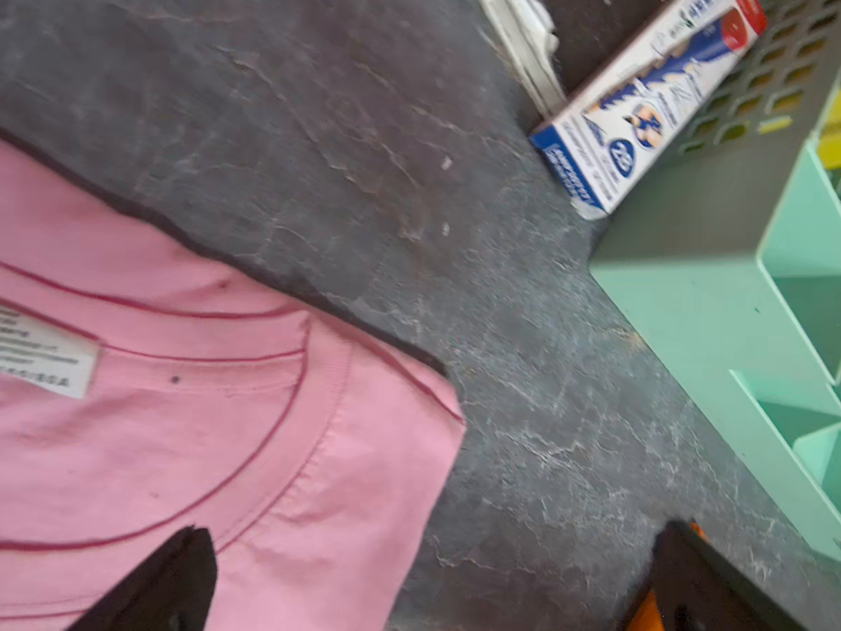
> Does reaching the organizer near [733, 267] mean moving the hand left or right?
right
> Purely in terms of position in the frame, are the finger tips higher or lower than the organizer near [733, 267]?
lower
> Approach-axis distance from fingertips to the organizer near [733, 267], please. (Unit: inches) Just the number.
4.4
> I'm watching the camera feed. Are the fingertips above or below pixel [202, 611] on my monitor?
above
